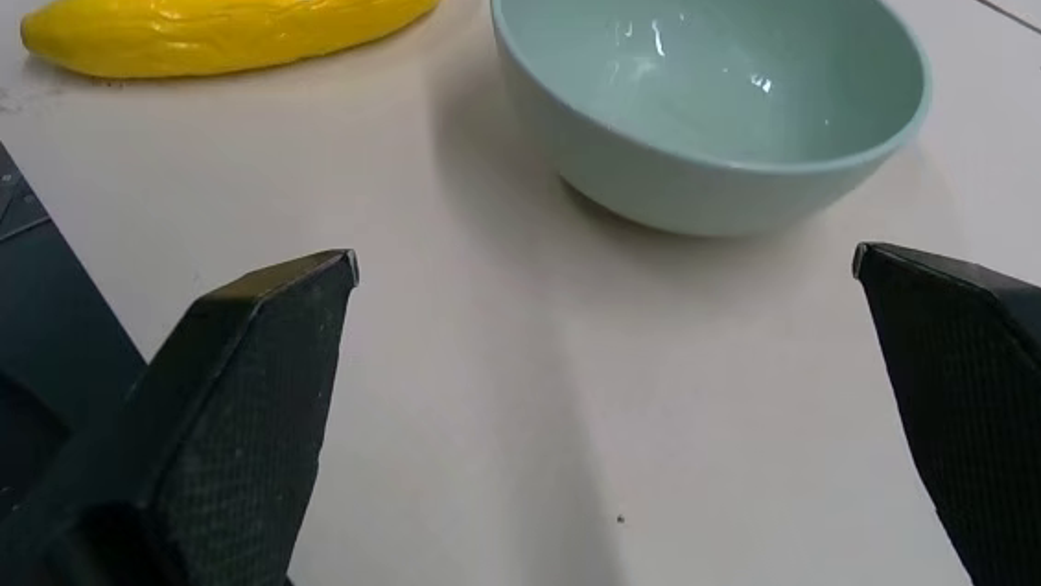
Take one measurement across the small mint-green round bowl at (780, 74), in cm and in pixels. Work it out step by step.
Real size ≈ 12.4 cm
Edges: (505, 74), (929, 74)
Apparent size = 929 − 505 = 424 px
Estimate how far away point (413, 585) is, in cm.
15.6
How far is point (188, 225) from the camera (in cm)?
20.6
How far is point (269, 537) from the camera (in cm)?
7.1
